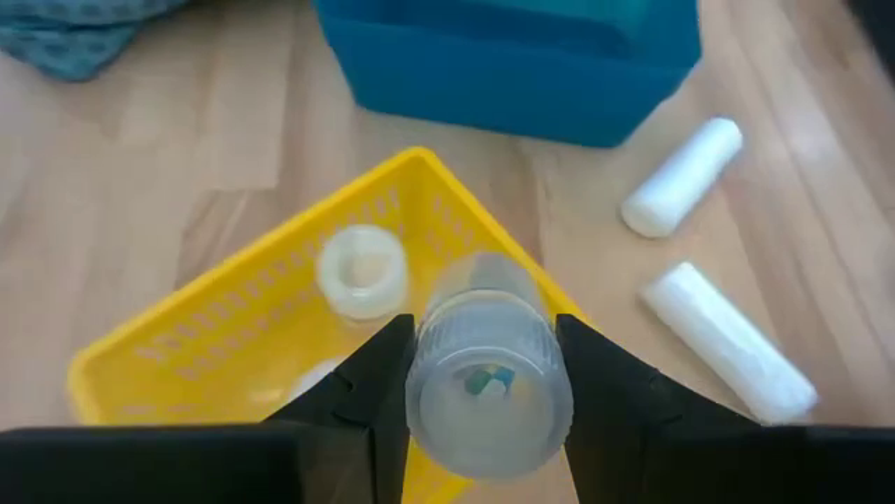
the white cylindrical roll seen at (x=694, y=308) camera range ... 20.5 cm
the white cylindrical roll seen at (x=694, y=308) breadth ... 2.5 cm
